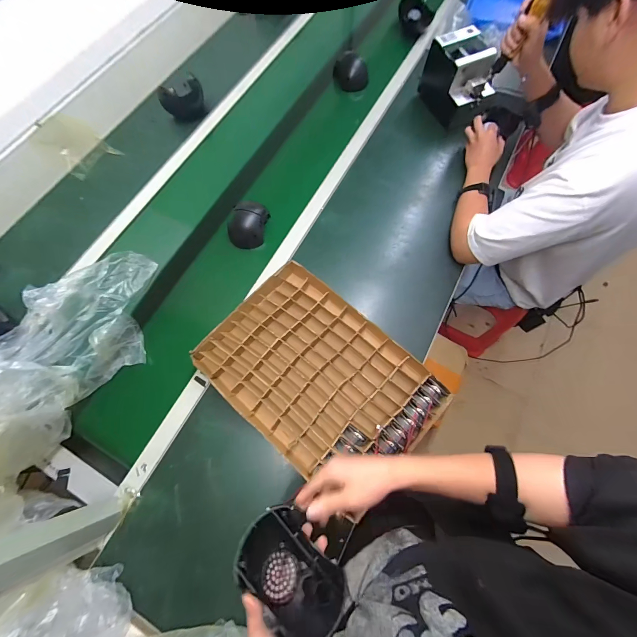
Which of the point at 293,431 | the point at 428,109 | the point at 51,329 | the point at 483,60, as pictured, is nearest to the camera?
the point at 293,431

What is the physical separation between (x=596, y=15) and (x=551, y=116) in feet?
1.342

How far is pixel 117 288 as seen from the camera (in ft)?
2.363

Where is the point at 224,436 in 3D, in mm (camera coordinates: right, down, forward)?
(-195, 245, 605)

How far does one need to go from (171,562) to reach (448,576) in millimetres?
520

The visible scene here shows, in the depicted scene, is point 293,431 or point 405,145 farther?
point 405,145

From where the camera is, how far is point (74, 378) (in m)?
0.655

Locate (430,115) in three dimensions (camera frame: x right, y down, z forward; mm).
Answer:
(354, -644, 923)

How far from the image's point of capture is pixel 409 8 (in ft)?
3.304

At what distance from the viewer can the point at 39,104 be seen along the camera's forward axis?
23.1 cm

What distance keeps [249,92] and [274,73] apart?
0.436 ft

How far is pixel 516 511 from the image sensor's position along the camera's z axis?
31.2 cm

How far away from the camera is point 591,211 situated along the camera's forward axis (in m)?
0.485

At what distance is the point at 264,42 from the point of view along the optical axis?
4.049ft

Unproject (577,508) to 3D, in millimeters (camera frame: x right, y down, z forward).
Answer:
(248, 183, 279)

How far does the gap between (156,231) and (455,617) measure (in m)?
0.943

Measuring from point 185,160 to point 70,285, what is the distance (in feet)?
1.614

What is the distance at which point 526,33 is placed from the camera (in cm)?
67.6

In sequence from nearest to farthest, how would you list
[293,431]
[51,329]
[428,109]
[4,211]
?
[4,211] → [293,431] → [51,329] → [428,109]

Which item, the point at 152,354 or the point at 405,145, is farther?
the point at 405,145

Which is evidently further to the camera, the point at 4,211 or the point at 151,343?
the point at 151,343

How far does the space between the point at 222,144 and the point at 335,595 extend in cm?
111.8

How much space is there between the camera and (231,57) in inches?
46.95
